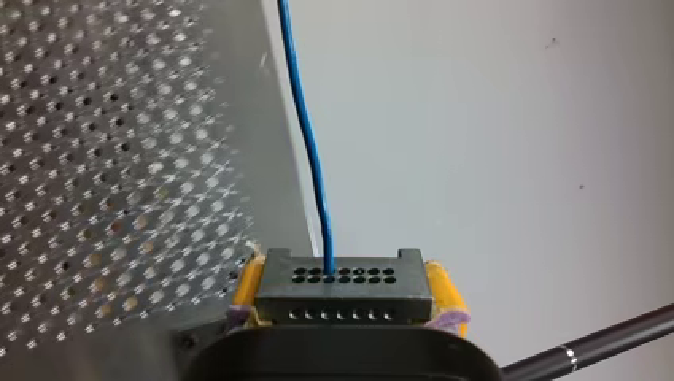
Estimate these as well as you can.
What's the depth to the spot at pixel (27, 72)? Reply in plain English. Answer: Depth: 36.3 centimetres.
Can you tell how far the spot at pixel (234, 243) is from the camera? Reply in plain English. Answer: Depth: 40.2 centimetres.
Please report the distance between the lens and the spot at pixel (116, 365). Reply in plain English. Answer: Depth: 37.5 centimetres.
How far is the spot at pixel (183, 335) from me, looking through this camera? Reply in plain English. Answer: That's 39.0 centimetres.
What distance is there between the spot at pixel (183, 335) and the spot at pixel (266, 157)? Reply in plain English. Answer: Somewhere around 16.1 centimetres.
